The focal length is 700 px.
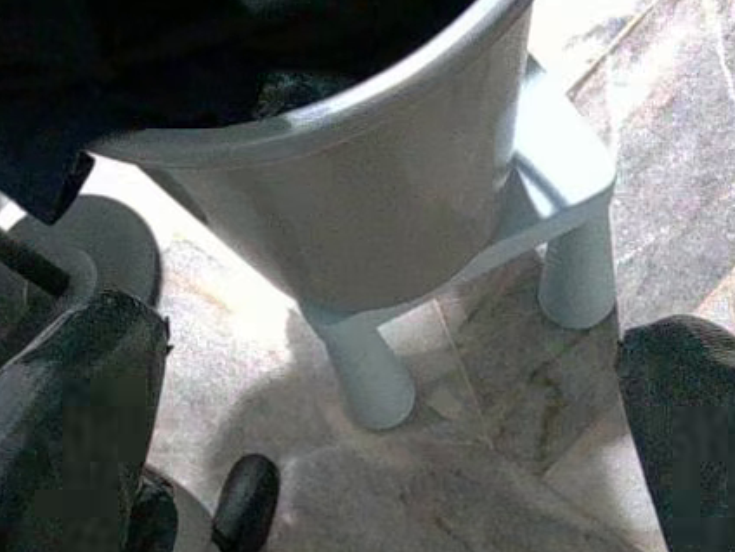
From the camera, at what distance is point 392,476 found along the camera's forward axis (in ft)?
2.601

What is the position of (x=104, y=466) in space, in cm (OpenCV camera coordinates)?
(-2.9, 2.1, 7.6)

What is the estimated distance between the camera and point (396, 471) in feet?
2.606

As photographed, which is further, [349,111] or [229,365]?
[229,365]

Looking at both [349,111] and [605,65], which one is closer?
[349,111]

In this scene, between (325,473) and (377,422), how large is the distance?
0.089 metres

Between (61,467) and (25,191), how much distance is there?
12.79 inches

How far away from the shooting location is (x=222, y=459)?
841 mm

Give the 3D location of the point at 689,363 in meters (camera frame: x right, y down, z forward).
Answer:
(0.038, 0.010, 0.082)

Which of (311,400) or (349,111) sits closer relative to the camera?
(349,111)

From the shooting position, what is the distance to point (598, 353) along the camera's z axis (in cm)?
79.6

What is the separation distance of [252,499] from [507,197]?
443mm

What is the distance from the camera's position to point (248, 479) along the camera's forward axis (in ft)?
2.589

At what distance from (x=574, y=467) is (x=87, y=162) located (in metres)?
0.614

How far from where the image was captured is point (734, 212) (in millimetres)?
824

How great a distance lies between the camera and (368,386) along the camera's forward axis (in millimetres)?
724

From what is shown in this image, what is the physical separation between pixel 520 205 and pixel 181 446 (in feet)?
1.716

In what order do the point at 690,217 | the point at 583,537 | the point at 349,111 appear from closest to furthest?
the point at 349,111
the point at 583,537
the point at 690,217

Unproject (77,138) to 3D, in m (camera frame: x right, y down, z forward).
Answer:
(-0.133, -0.062, 0.318)

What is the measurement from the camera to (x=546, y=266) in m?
0.745

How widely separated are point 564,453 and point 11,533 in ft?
2.528

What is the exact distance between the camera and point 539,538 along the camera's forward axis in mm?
741

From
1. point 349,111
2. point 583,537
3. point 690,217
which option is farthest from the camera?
point 690,217
